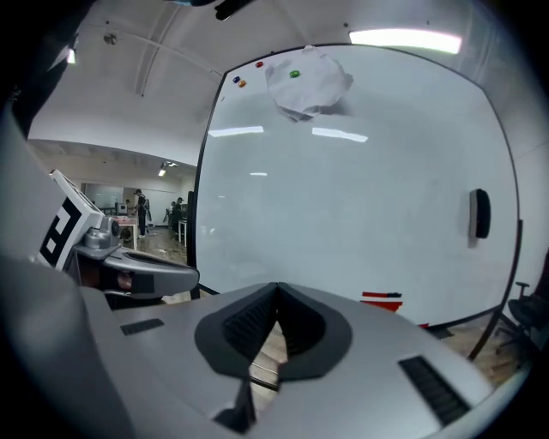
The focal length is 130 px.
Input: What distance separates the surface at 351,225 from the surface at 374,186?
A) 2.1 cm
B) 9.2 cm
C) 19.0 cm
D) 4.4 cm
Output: B
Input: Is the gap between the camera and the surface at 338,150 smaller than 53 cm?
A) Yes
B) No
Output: A
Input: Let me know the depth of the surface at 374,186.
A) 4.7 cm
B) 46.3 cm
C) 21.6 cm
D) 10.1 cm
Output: C
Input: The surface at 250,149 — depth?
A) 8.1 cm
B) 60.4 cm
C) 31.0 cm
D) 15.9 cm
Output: C
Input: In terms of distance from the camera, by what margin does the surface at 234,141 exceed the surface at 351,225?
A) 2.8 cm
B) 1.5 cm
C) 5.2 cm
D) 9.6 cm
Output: D
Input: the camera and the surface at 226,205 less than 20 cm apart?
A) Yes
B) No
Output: B
